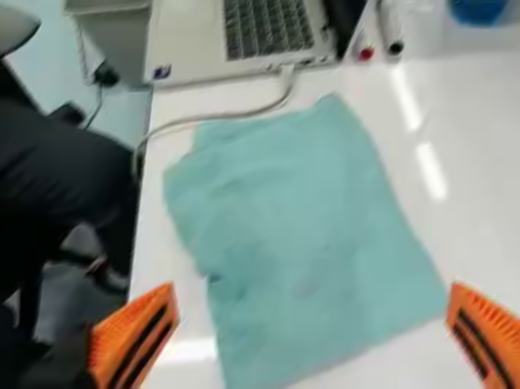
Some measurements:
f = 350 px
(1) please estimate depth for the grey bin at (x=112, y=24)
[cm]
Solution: Roughly 122.8 centimeters.
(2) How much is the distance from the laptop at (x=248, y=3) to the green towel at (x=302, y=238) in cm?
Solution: My estimate is 35.6 centimeters.
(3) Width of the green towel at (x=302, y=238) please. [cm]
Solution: Maybe 17.0 centimeters.
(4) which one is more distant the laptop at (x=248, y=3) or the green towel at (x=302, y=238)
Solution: I'd go with the laptop.
